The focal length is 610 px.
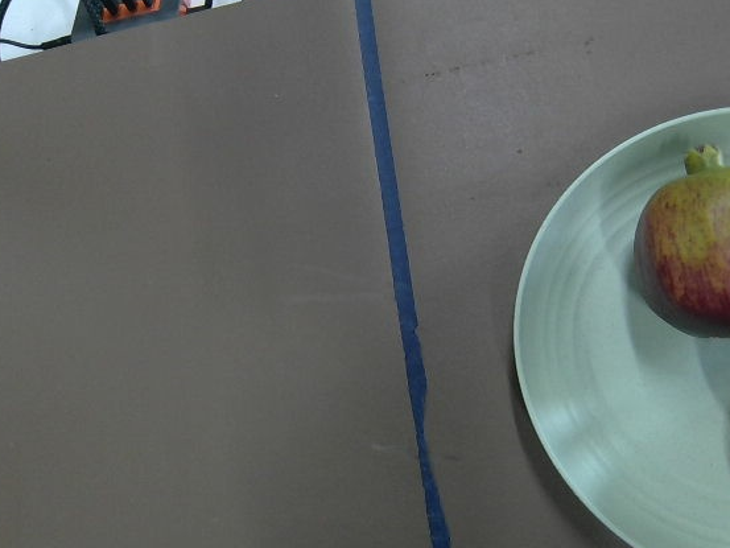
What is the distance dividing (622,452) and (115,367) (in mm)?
288

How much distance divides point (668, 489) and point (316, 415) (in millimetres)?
184

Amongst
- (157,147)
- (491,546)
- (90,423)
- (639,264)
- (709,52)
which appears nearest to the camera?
(639,264)

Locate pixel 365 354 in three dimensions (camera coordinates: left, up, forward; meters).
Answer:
(0.000, -0.045, 0.342)

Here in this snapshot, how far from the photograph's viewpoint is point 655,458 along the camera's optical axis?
29.7cm

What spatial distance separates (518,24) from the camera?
0.362 metres

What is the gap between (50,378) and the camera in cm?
37.6

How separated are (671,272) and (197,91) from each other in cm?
29.7

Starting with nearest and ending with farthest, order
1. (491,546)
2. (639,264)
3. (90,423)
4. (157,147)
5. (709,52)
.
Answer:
(639,264) → (491,546) → (709,52) → (90,423) → (157,147)

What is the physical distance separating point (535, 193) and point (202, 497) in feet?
0.830

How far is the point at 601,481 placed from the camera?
0.291 metres

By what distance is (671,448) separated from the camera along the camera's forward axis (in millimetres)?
298

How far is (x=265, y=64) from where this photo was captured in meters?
0.389

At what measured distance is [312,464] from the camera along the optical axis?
0.336 m

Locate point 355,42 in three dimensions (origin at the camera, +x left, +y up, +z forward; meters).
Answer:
(0.006, 0.143, 0.380)

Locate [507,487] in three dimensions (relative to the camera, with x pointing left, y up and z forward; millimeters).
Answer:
(-74, -111, 314)

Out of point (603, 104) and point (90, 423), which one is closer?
point (603, 104)

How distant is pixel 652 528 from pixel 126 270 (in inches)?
12.70

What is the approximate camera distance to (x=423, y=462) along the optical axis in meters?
0.325

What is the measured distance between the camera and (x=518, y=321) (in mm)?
298

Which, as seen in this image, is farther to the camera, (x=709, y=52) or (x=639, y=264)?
(x=709, y=52)

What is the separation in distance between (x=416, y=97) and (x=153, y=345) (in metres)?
0.215

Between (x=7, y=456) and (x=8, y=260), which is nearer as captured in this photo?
(x=7, y=456)
